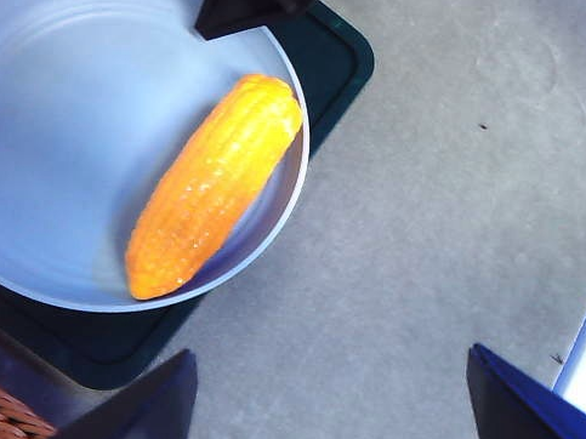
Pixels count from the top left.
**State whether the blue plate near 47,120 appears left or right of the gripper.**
left

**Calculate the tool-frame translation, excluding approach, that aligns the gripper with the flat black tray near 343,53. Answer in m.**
right 0.006 metres, up 0.052 metres

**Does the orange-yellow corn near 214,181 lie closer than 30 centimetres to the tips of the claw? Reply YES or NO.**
YES

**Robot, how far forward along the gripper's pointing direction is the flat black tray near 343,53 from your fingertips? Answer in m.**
about 0.287 metres

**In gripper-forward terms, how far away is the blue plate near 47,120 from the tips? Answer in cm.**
about 21.3 centimetres

